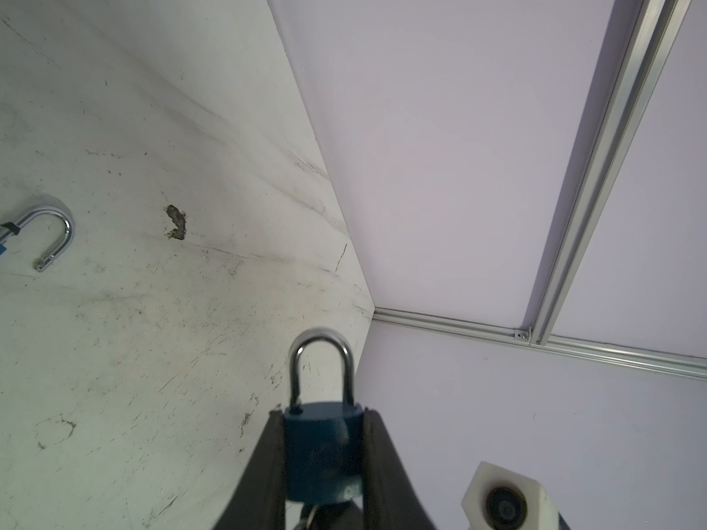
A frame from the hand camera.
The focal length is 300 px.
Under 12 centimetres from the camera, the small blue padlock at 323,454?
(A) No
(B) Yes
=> B
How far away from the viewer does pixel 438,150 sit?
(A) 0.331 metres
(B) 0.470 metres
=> B
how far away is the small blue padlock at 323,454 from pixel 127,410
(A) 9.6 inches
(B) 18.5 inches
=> A
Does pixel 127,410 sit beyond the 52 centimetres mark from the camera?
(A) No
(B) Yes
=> A
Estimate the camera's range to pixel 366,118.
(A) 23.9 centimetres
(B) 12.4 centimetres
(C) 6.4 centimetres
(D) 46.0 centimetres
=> D
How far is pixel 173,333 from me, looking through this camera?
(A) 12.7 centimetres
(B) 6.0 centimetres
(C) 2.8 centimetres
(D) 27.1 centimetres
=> D
